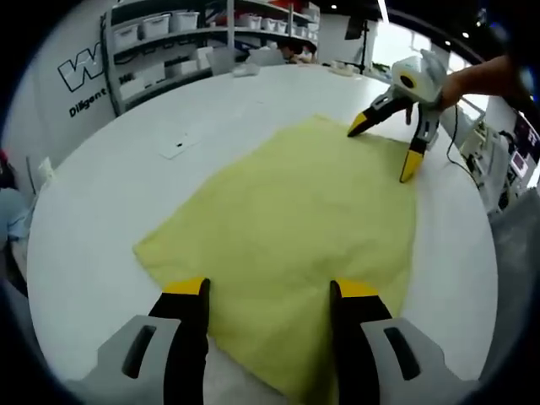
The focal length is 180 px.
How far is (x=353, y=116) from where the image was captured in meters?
0.355

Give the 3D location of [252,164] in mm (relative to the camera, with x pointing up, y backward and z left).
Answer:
(44, -210, 25)

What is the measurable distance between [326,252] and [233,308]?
0.264 feet

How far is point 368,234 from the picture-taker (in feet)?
0.473

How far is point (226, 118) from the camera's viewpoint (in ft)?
1.046

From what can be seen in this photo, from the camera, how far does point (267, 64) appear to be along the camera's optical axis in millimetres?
1167

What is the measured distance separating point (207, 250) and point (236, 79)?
75.9 centimetres

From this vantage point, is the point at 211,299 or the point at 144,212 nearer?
the point at 211,299

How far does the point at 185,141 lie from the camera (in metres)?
0.262

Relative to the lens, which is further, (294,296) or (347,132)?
(347,132)

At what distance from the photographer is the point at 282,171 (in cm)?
20.1

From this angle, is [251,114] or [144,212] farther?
[251,114]

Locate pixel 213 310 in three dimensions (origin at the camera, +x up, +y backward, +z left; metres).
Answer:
(-0.072, -0.099, 0.040)

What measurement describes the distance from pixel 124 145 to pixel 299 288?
0.423 meters

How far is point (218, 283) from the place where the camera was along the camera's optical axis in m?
0.113

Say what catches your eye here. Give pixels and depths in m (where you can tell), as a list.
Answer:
- round white table (101, 194)
- pale yellow garment (295, 228): 0.150 m

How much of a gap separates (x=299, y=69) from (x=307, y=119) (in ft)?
3.146

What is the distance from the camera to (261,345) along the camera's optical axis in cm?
8.5
